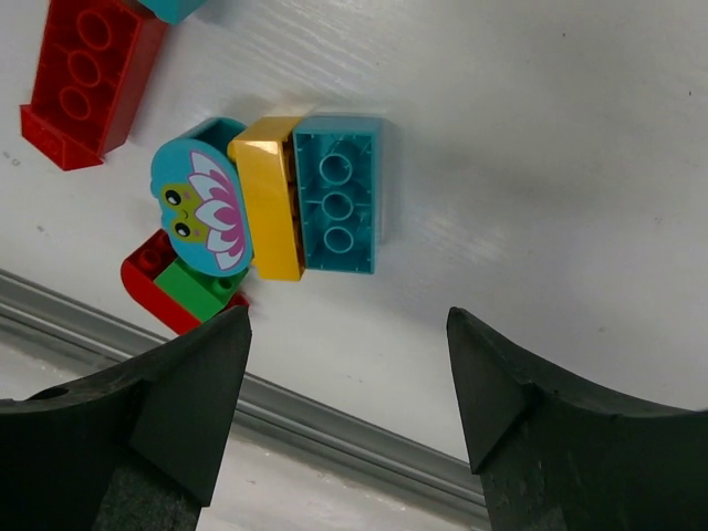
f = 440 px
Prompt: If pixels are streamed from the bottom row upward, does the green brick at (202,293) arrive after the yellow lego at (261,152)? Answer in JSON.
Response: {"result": "no"}

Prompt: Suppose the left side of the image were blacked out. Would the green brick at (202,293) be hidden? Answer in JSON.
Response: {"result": "yes"}

